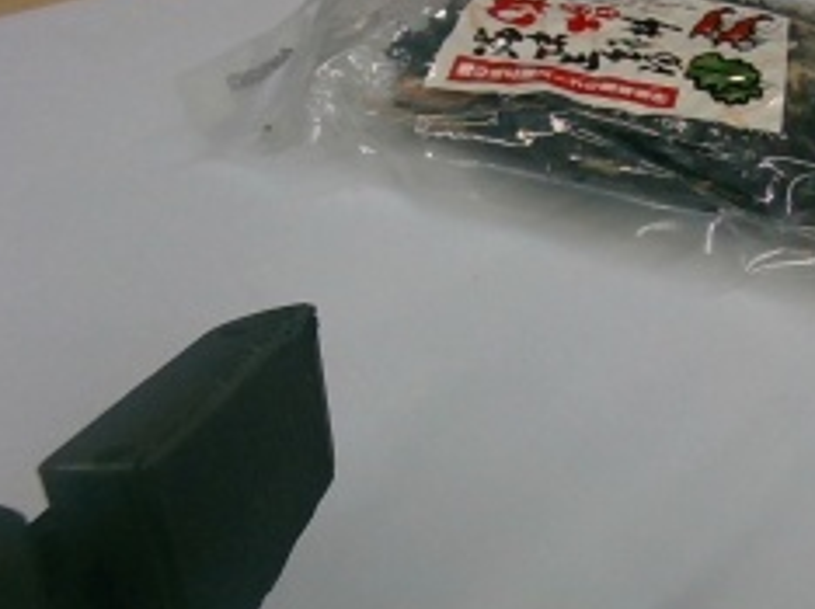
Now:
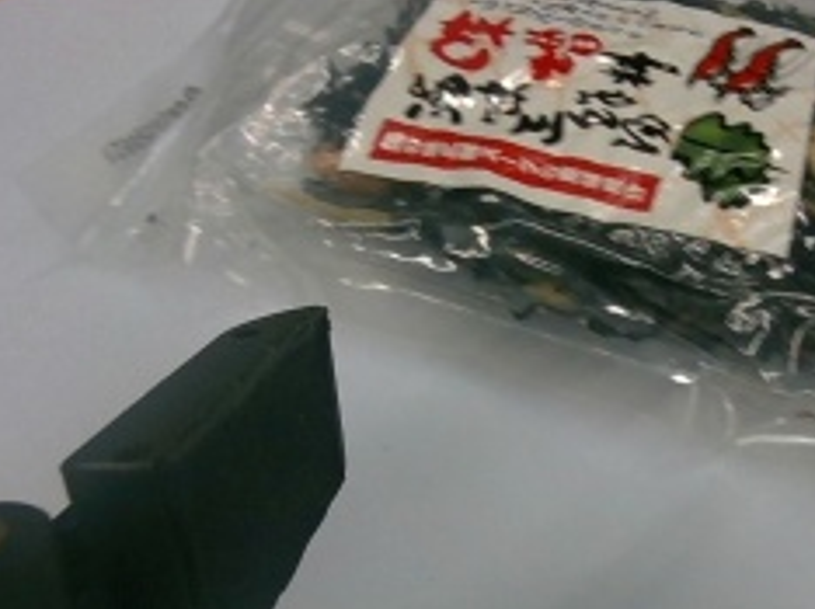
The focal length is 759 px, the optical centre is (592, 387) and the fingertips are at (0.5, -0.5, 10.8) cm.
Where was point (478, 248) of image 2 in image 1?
[546, 130]
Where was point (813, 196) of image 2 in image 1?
[795, 100]
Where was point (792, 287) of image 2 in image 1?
[788, 153]
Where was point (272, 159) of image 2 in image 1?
[369, 80]
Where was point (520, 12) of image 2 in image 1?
out of view
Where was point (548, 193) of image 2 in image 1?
[593, 97]
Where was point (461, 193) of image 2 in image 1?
[526, 97]
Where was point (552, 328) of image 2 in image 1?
[604, 187]
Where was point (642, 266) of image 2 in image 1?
[673, 138]
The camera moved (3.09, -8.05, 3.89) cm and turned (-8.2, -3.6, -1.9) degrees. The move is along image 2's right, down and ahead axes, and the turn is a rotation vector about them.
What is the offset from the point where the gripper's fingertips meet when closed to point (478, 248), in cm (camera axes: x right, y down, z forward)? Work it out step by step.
Match in image 1: (546, 130)
Lens distortion: small
Corrected for the turn = (546, 130) rotated by (8.2, 3.6, 1.9) degrees = (603, 2)
Parallax in y = 2 − 248 = -246 px
Pixels from centre = 2 − 387 = -385 px
Depth = (focal length × move down − pixels from centre × move ahead) / parallax = (759 × (-8.05) − (-385) × 3.89) / (-246) = (-6109.95 − (-1497.65)) / (-246) = -4612.3 / (-246) = 18.7 cm
Right of the camera = (x − centre x) × depth / focal length = (478 − 592) × 18.7 / 759 = -2.8 cm
Down from the camera = (y − centre y) × depth / focal length = (248 − 387) × 18.7 / 759 = -3.4 cm
Offset = (right, down, depth) − fingertips = (-2.8, -3.4, 18.7) − (0.5, -0.5, 10.8) = (-3.3, -2.9, 7.9) cm
Would the fingertips close on that exact spot? no
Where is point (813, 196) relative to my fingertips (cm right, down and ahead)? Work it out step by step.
Match in image 1: (795, 100)
Lens distortion: small
Corrected for the turn = (795, 100) rotated by (8.2, 3.6, 1.9) degrees = (875, -31)
Parallax in y = -31 − 196 = -227 px
Pixels from centre = -31 − 387 = -418 px
Depth = (focal length × move down − pixels from centre × move ahead) / parallax = (759 × (-8.05) − (-418) × 3.89) / (-227) = (-6109.95 − (-1626.02)) / (-227) = -4483.93 / (-227) = 19.8 cm
Right of the camera = (x − centre x) × depth / focal length = (813 − 592) × 19.8 / 759 = 5.8 cm
Down from the camera = (y − centre y) × depth / focal length = (196 − 387) × 19.8 / 759 = -5.0 cm
Offset = (right, down, depth) − fingertips = (5.8, -5.0, 19.8) − (0.5, -0.5, 10.8) = (5.3, -4.5, 9.0) cm
Would the fingertips close on that exact spot? no
